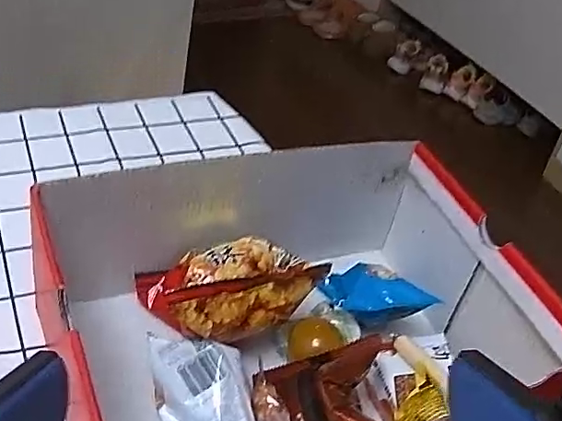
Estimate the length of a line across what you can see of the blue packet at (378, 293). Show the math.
True size ≈ 4.2 cm
Endpoints: (361, 323), (392, 271)
Size in the image = √((392 − 361)² + (323 − 271)²) = 61 px
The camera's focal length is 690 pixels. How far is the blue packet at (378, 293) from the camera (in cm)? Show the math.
Distance = focal length × true size / size in the image = 690 × 4.2 / 61 = 47.5 cm
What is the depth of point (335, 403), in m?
0.367
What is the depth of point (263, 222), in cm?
48.7
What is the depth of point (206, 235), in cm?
47.4
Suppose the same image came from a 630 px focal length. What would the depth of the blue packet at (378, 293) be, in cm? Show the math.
Distance = focal length × true size / size in the image = 630 × 4.2 / 61 = 43.4 cm
